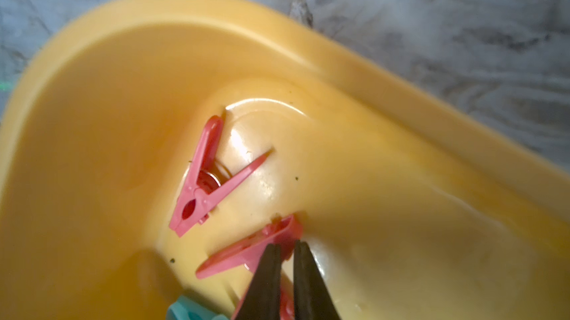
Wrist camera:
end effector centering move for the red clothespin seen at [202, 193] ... 3.9 cm left and 1.8 cm up
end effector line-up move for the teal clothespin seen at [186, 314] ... 5.1 cm left and 4.1 cm down
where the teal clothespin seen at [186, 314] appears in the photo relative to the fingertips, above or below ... below
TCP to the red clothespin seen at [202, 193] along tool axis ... 1.5 cm
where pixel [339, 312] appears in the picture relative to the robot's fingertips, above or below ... below
